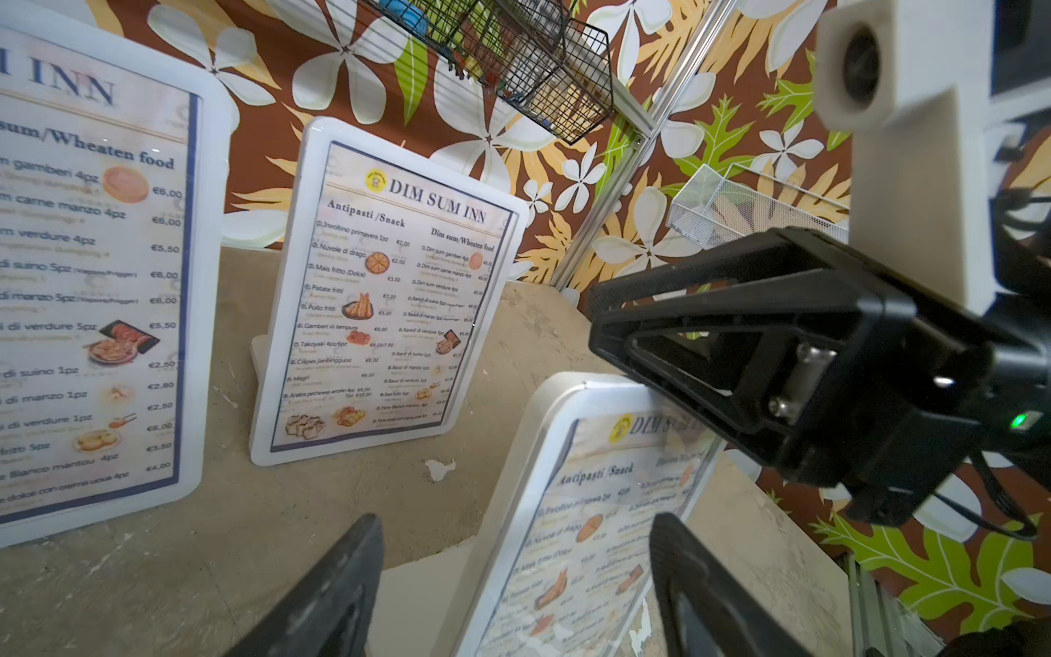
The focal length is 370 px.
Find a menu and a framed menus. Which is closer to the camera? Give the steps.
Menu: at (629, 473), depth: about 15.7 cm
Framed menus: at (403, 238), depth: about 25.0 cm
Comparison: 15.7 < 25.0
Answer: menu
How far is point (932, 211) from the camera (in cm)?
10.4
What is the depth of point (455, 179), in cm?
25.5
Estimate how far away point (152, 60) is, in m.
0.150
